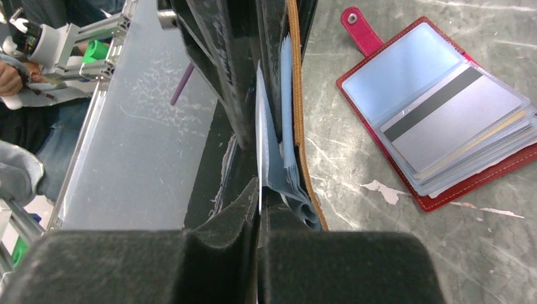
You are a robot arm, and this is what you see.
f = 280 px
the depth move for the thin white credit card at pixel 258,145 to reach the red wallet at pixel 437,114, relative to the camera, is farther
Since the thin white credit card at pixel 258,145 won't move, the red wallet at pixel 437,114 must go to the left in the image to meet it.
